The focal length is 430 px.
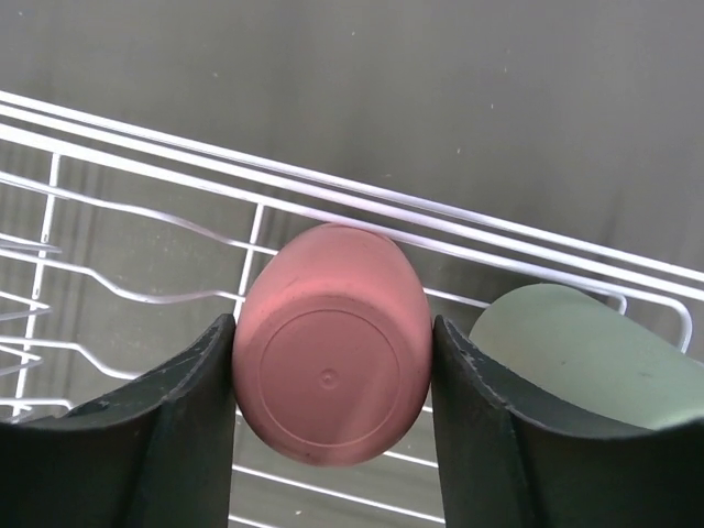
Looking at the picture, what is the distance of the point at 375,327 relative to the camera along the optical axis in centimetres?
11.0

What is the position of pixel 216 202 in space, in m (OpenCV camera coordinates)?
(-0.072, -0.034, 0.230)

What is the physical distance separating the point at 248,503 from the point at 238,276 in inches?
5.42

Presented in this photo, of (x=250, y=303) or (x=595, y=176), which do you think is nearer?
(x=250, y=303)

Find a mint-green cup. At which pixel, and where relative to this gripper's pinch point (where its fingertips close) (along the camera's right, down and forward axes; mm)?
(583, 352), offset (83, 9, -3)

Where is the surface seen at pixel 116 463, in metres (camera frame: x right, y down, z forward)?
(-0.029, 0.024, 0.053)

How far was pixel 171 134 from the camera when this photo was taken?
0.227 metres

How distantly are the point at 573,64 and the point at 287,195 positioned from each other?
0.520 ft

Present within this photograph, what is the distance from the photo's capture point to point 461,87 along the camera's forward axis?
21.8cm

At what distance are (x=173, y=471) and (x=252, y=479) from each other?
0.677 feet

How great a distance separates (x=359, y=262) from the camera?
0.405ft

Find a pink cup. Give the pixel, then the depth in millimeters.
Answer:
[330,385], 113 millimeters

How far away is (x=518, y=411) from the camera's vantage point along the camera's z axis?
2.85 inches

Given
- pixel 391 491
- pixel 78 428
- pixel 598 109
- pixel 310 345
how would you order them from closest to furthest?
1. pixel 78 428
2. pixel 310 345
3. pixel 598 109
4. pixel 391 491

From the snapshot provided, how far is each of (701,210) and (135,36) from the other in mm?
307

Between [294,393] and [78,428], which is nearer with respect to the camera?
[78,428]

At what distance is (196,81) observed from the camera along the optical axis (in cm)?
22.4

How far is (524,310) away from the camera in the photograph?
192mm

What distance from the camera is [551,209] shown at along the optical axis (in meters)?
0.223
